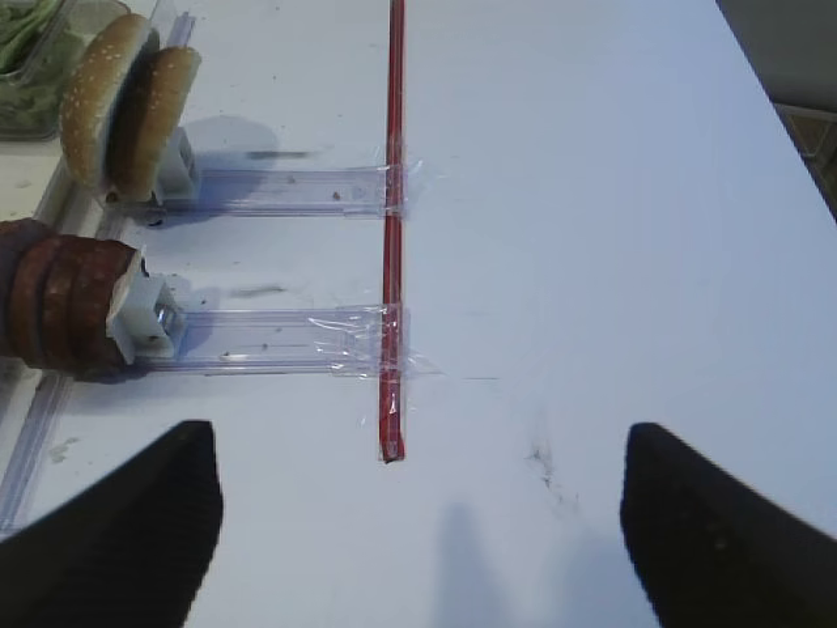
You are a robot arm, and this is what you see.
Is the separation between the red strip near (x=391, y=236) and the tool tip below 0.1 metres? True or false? false
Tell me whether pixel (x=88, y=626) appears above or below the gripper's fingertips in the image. below
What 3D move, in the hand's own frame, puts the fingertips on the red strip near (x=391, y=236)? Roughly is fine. 2 centimetres to the left, 3 centimetres down, 27 centimetres forward
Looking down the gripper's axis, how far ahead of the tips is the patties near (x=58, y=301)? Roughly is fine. 16 centimetres
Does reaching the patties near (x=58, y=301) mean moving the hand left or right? left
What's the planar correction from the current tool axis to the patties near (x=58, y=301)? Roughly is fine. 16 centimetres to the left, 3 centimetres down
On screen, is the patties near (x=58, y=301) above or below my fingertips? above
